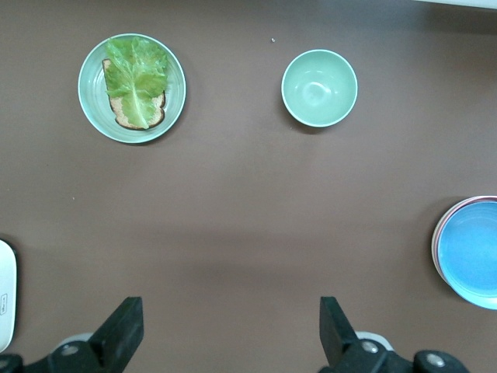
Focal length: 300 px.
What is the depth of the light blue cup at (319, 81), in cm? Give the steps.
Physical size ~ 13.6 cm
Edge pixels: (319, 50), (319, 127)
Apparent size = 127 - 50 = 77 px
Depth = focal length * physical size / apparent size = 300 * 13.6 / 77 = 53.0 cm
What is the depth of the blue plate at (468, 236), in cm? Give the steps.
Physical size ~ 17.9 cm
Edge pixels: (467, 205), (467, 300)
Apparent size = 300 - 205 = 95 px
Depth = focal length * physical size / apparent size = 300 * 17.9 / 95 = 56.5 cm
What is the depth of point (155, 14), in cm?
56.7
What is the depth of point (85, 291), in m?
0.600
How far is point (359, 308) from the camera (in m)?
0.602
